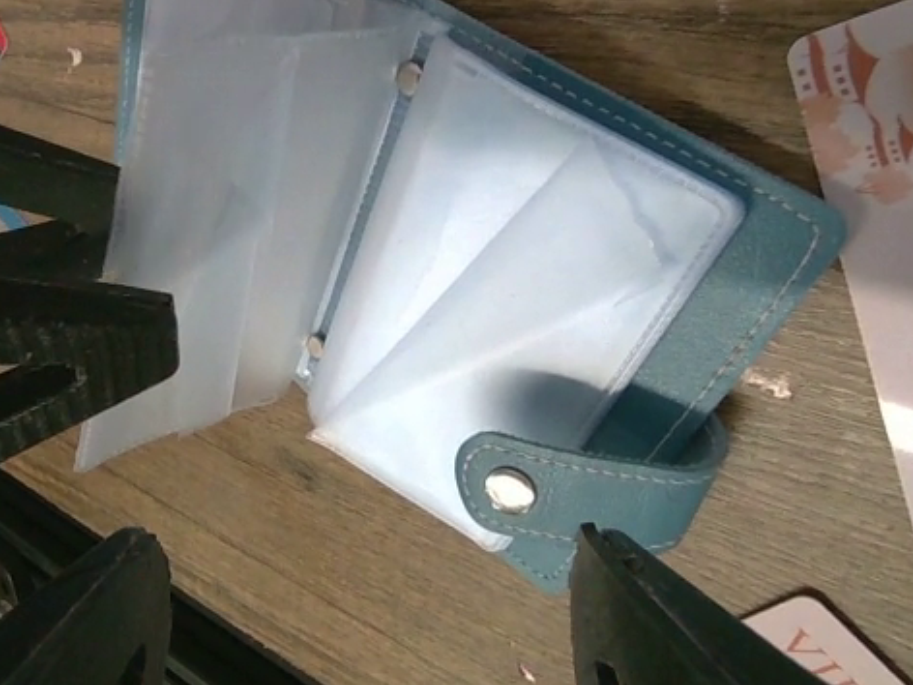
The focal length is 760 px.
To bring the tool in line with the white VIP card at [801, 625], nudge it right.
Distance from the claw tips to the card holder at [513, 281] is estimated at 64 millimeters.
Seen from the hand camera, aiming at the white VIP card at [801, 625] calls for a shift down.
